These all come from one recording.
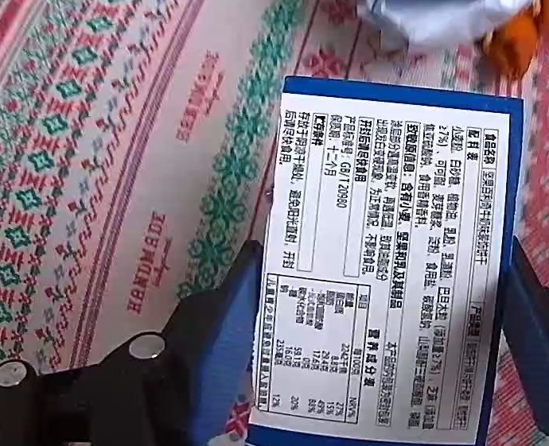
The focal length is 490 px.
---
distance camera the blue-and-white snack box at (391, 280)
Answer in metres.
0.103
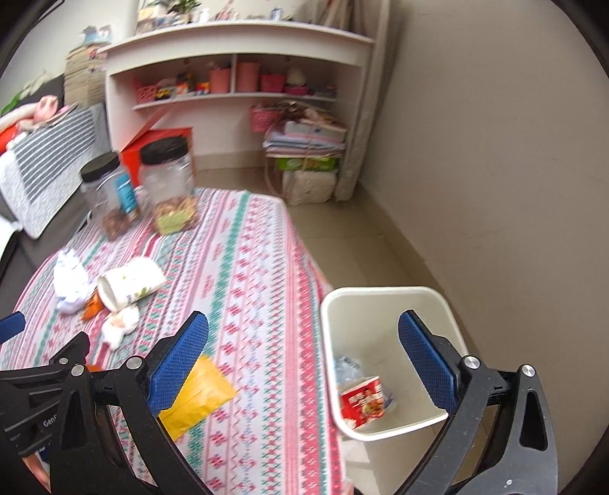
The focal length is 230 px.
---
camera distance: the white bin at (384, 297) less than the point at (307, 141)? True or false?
True.
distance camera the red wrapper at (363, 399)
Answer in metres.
0.381
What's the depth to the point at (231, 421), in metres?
0.192
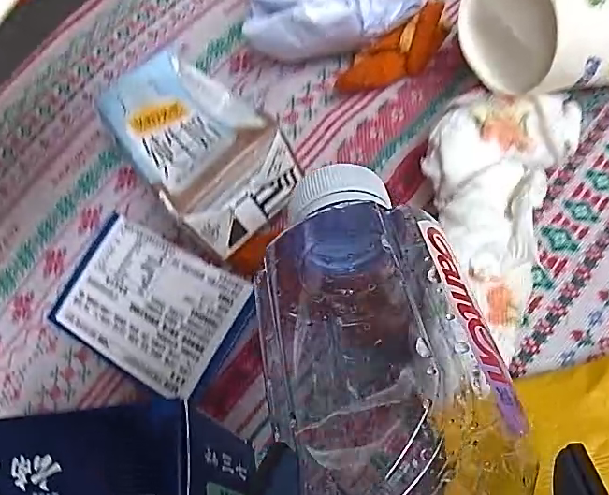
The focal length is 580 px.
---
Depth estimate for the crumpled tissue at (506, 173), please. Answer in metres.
0.200
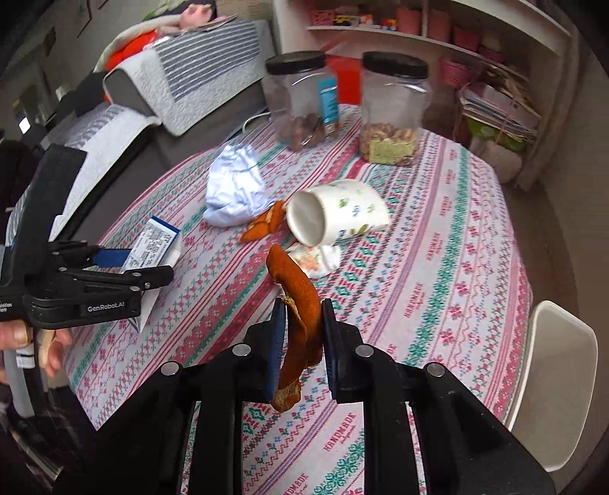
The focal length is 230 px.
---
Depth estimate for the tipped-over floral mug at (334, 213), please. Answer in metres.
0.195
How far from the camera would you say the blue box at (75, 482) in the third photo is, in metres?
0.159
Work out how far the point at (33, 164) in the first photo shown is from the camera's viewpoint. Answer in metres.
0.209
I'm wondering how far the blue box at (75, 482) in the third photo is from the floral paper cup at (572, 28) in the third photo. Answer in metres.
0.222
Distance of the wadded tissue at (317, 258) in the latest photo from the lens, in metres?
0.218
